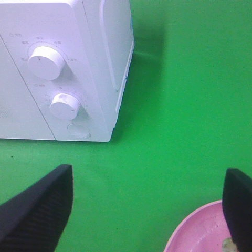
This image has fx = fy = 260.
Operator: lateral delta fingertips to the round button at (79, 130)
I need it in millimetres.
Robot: Best guess: 103 mm to the left.
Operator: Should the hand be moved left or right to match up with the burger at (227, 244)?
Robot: Hmm, right.
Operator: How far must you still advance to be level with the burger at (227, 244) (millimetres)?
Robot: About 140 mm.
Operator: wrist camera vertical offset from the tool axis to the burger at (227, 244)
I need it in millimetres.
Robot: Shift 187 mm down to line up.
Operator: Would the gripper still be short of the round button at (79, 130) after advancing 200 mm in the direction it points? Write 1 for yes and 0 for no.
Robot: 1
